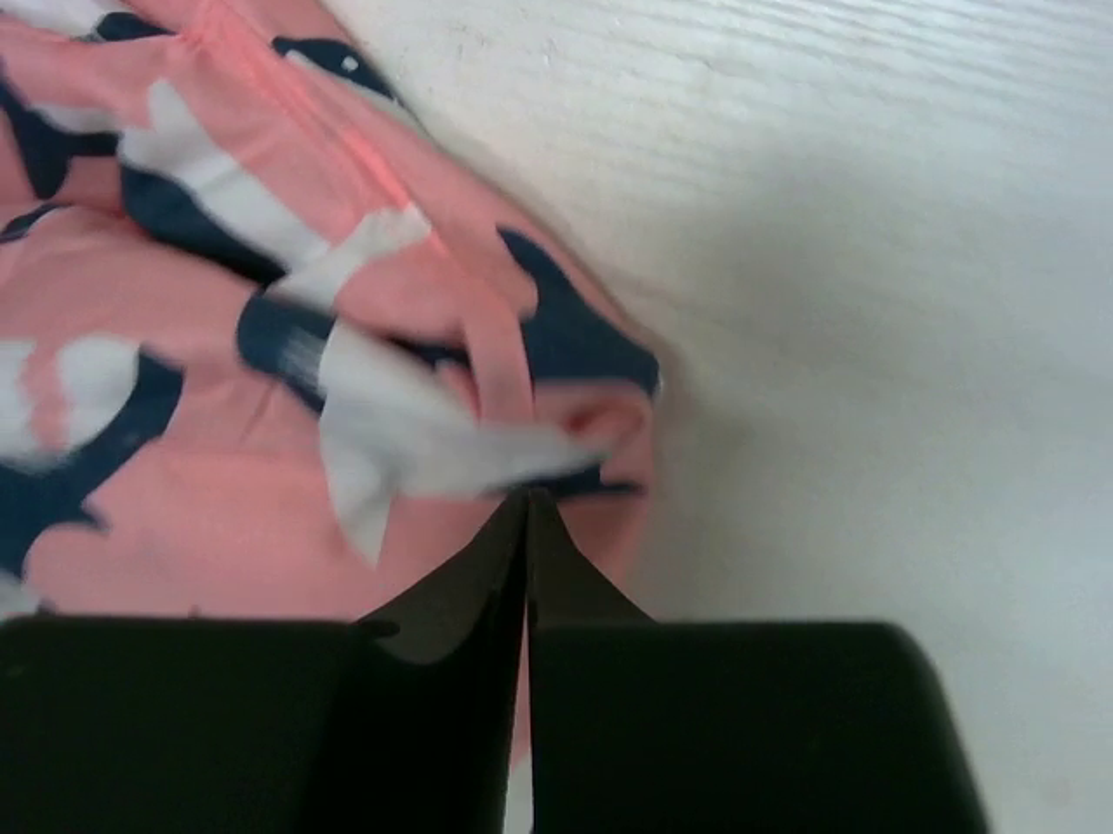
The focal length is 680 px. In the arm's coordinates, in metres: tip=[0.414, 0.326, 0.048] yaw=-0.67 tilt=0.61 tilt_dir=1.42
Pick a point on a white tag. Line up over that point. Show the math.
White tag: pixel (433, 454)
Where the gripper would land: (570, 452)
Error right in the picture ~ -0.016 m
Error up in the picture ~ 0.014 m
Picture right, in the arm's axes = (cos(yaw), sin(yaw)) = (cos(-0.67), sin(-0.67)) = (0.784, -0.621)
Picture up, in the arm's axes = (-sin(yaw), cos(yaw)) = (0.621, 0.784)
Move = error right * picture right + error up * picture up = -0.016 * (0.784, -0.621) + 0.014 * (0.621, 0.784) = (-0.004, 0.021) m
Target = tip + move = (0.414, 0.326) + (-0.004, 0.021) = (0.410, 0.347) m
Distance to move = sqrt((-0.004)**2 + 0.021**2) = 0.021 m
Lined up before moving (within 0.02 m)? 0.021 >= 0.02, so no
